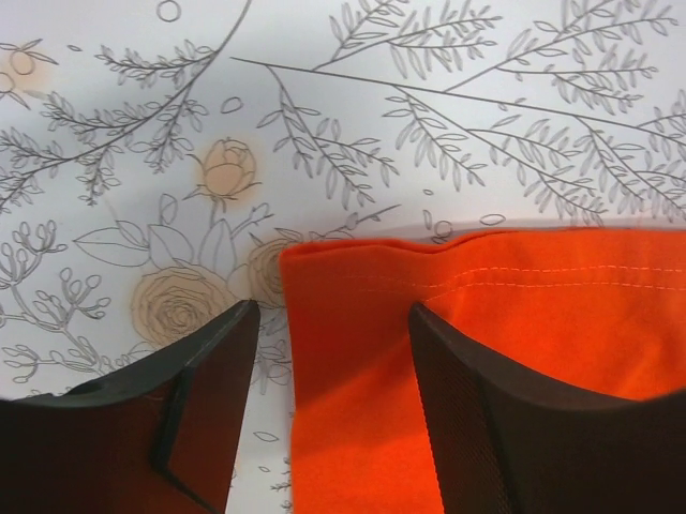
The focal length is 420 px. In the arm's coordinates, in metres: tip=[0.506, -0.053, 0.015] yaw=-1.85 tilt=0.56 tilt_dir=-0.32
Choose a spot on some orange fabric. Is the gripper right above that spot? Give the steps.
Orange fabric: pixel (584, 305)
Going straight down, the gripper lands at: (330, 311)
Gap right in the image ≈ 0.091 m
Gap up in the image ≈ 0.002 m
Image right, in the arm's axes = (cos(yaw), sin(yaw)) = (cos(-1.85), sin(-1.85)) = (-0.276, -0.961)
Image up, in the arm's axes = (-sin(yaw), cos(yaw)) = (0.961, -0.276)
Move = gap right × image right + gap up × image up = 0.091 × (-0.276, -0.961) + 0.002 × (0.961, -0.276) = (-0.023, -0.088) m
New position = tip + move = (0.506, -0.053) + (-0.023, -0.088) = (0.483, -0.141) m
Distance to move = √((-0.023)² + (-0.088)²) = 0.091 m
Lined up (within 0.02 m)? 0.091 ≥ 0.02, so no
